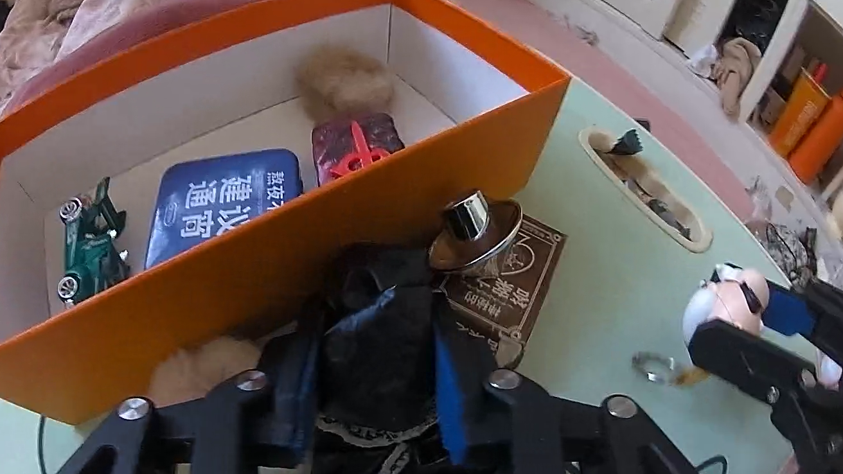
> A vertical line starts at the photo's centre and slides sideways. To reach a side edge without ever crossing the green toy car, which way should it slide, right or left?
Right.
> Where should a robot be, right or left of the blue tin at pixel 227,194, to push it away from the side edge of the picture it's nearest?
Left.
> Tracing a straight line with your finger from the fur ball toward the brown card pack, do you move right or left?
Right.
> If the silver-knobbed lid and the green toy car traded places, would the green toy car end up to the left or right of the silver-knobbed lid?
Right.
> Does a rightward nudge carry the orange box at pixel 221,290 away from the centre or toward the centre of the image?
Toward the centre.
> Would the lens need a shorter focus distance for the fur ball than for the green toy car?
No.
